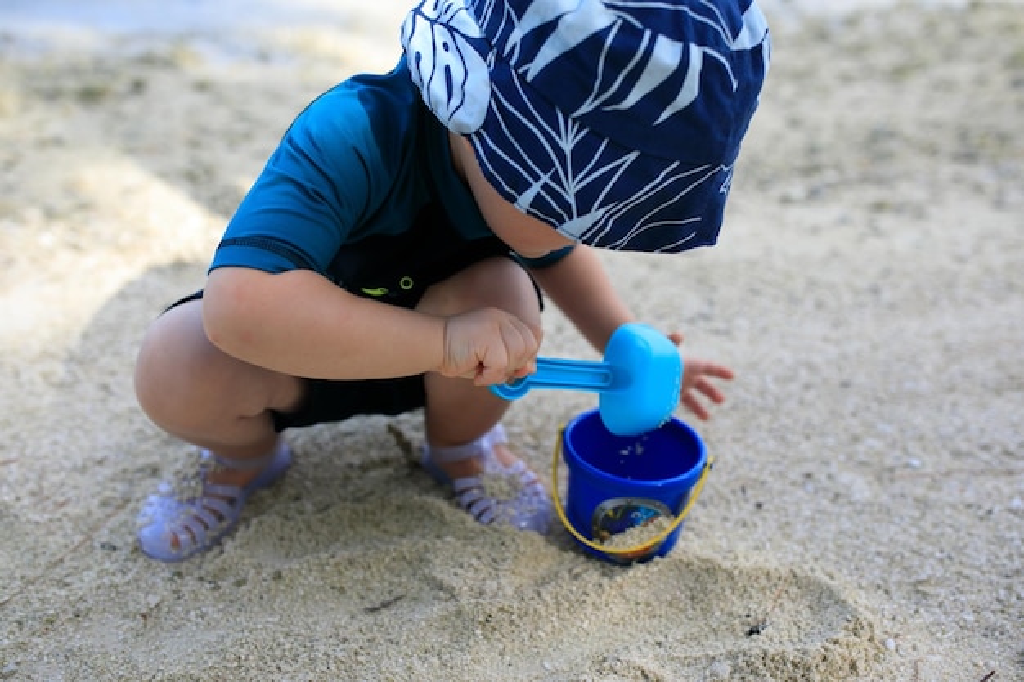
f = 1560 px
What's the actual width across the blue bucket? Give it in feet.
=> 0.4 ft
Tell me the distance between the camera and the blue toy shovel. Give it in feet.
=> 4.2 ft
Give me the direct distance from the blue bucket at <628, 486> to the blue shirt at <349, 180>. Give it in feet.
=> 1.1 ft
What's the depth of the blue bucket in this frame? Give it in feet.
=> 4.1 ft
